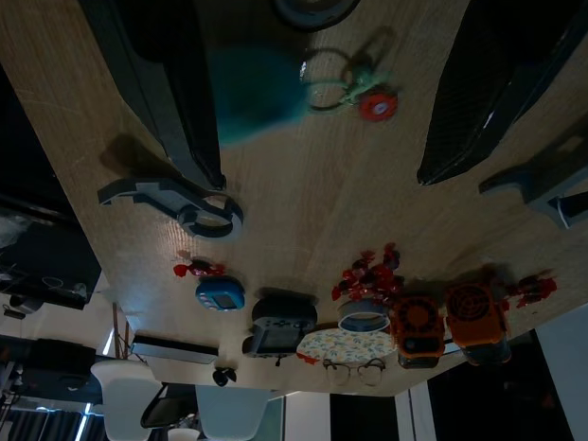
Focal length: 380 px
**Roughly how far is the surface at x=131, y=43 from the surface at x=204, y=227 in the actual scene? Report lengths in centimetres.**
I get 32.7 centimeters.

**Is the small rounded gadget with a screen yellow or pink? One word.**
Blue

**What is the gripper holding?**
Nothing clearly gripped

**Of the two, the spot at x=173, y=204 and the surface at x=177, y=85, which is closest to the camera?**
Looks like the surface at x=177, y=85.

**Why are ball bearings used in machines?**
They reduce friction between moving parts so they turn smoothly.

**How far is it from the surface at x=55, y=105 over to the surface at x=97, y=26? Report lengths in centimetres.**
~24.7 centimeters

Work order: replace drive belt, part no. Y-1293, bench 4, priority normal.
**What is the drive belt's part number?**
Y-1293

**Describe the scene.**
The view is upside down and dim, showing a wood-look tabletop with chairs in the room beyond. On the table are small shiny red items, a few compact gadgets, two orange devices, a ring-shaped roll and a patterned oval item. A green and red keychain-like item also lies on the table.

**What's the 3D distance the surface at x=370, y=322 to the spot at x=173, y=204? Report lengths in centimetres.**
35.6 centimeters

